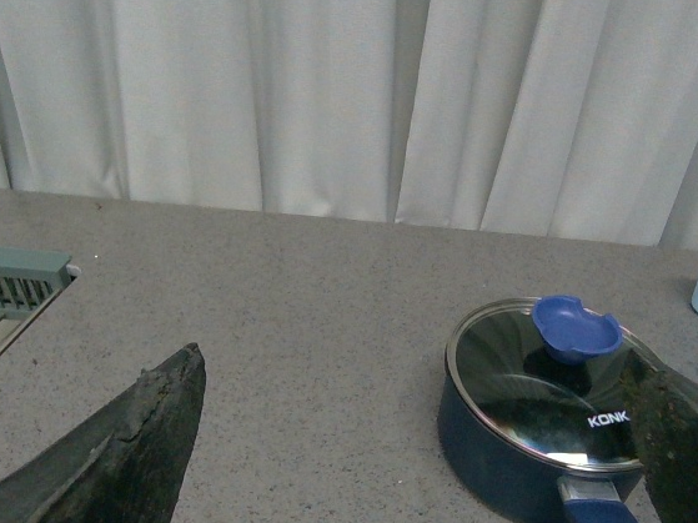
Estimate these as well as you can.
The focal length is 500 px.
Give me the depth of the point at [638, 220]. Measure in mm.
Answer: I'd estimate 709 mm.
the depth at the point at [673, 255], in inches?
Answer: Its depth is about 27.9 in.
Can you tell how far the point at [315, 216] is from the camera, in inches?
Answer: Roughly 29.5 in from the viewpoint.
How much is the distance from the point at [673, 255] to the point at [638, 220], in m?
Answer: Best guess: 0.073 m.
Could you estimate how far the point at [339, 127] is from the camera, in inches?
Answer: Roughly 26.3 in.
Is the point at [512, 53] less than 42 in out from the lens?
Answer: Yes
